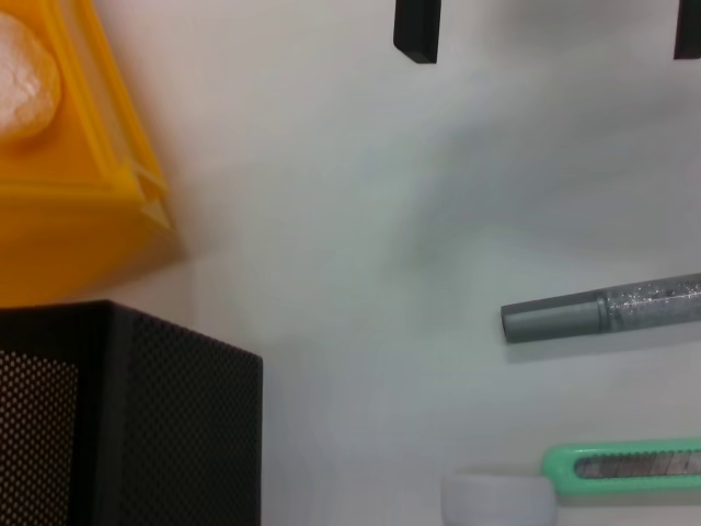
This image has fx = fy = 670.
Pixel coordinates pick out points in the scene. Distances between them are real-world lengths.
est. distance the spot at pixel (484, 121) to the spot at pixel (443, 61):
3.1 centimeters.
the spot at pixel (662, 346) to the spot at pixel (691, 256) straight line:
3.3 centimeters.
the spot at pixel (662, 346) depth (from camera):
22.7 centimeters.
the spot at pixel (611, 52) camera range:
25.7 centimeters.
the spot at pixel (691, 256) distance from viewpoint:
23.3 centimeters.
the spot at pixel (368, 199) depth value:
26.2 centimeters.
